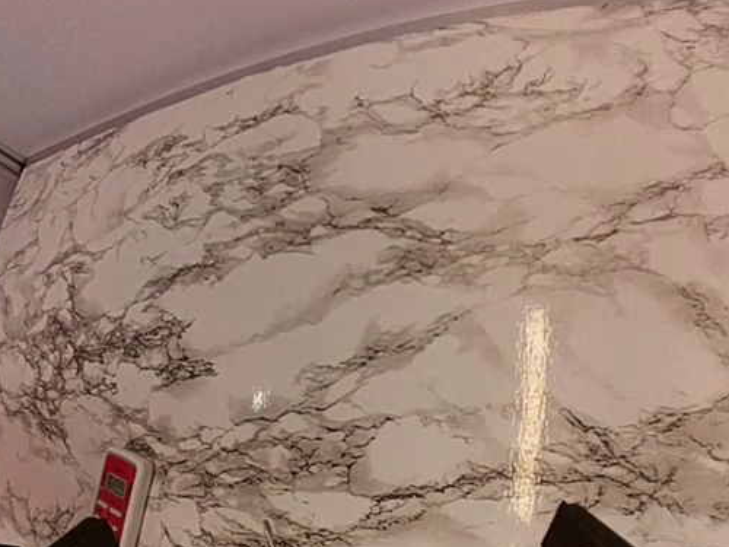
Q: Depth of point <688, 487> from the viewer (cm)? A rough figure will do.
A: 22
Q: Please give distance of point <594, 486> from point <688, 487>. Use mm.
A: 57
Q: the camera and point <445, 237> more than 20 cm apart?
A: Yes
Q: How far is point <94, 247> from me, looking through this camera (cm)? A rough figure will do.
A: 52
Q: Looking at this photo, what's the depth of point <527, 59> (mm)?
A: 375
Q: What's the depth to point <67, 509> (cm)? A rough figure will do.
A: 39
